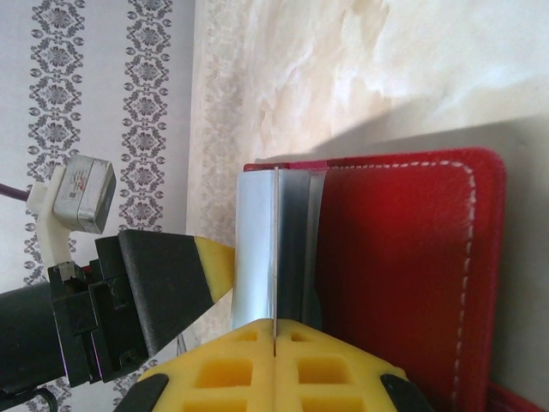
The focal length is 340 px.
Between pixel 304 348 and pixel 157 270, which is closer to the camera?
pixel 304 348

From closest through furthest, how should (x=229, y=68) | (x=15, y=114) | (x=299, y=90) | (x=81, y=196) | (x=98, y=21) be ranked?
(x=299, y=90) < (x=81, y=196) < (x=229, y=68) < (x=15, y=114) < (x=98, y=21)

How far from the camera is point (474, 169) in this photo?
0.200 ft

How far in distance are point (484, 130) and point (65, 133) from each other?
2.004ft

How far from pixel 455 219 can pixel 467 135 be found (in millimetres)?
18

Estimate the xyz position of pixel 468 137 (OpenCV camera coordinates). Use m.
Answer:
(0.039, -0.014, 0.067)

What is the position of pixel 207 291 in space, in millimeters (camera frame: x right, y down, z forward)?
(-34, 41, 168)

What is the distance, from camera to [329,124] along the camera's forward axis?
0.394ft

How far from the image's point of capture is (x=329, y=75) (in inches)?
4.78

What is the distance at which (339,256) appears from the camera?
0.102 metres

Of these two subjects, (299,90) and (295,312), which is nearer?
(295,312)

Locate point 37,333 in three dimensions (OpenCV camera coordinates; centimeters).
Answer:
(-12.1, 6.3, 17.0)

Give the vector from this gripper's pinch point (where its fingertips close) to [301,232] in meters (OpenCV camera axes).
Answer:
(0.009, -0.028, 0.023)

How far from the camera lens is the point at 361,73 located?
4.04 inches

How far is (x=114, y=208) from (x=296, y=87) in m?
0.502

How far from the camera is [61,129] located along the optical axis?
53.3 centimetres

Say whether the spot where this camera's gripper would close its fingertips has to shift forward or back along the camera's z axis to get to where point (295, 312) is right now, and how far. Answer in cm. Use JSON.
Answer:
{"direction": "forward", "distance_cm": 2.1}

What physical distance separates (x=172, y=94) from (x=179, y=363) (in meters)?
0.592

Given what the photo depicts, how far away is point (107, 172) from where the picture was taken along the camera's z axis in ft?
0.702

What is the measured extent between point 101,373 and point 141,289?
0.041m

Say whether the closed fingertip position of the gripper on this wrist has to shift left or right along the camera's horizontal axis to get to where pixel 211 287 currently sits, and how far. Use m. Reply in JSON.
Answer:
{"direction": "left", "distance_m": 0.032}

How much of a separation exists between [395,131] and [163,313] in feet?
0.415

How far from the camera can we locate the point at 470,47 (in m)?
0.068

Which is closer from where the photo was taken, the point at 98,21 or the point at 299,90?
the point at 299,90

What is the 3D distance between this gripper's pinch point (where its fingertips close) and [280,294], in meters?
0.022

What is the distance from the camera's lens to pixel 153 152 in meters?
0.582

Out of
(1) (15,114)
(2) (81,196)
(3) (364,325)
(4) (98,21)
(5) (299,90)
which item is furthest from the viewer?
(4) (98,21)
